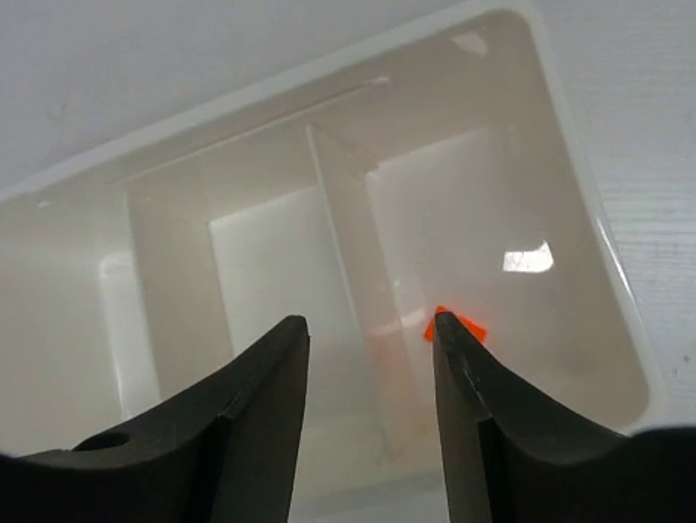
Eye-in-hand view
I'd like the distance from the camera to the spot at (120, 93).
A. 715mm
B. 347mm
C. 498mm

B

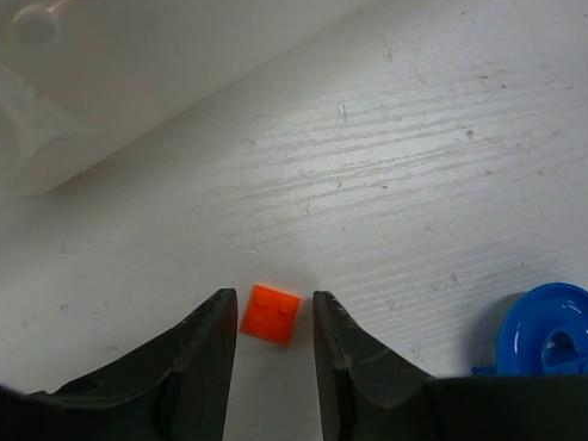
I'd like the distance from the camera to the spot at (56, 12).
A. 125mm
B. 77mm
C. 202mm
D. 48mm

B

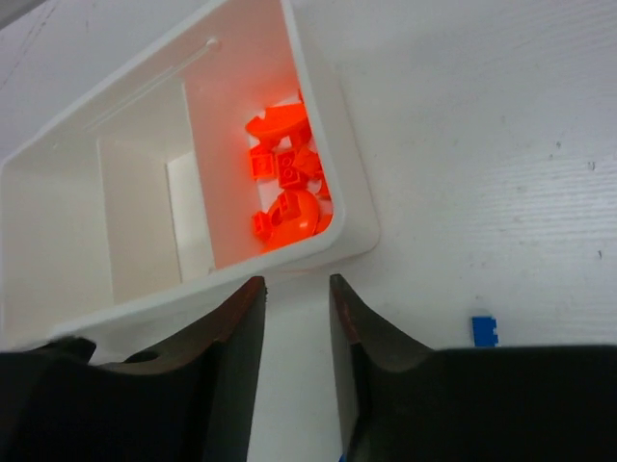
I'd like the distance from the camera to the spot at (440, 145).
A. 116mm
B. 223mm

B

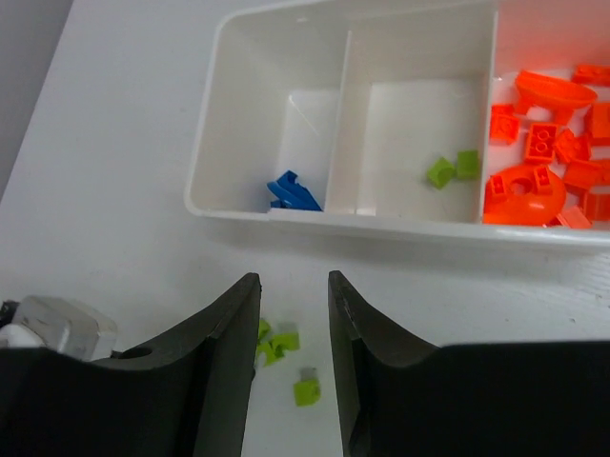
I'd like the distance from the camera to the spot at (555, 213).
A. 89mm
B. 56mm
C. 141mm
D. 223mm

D

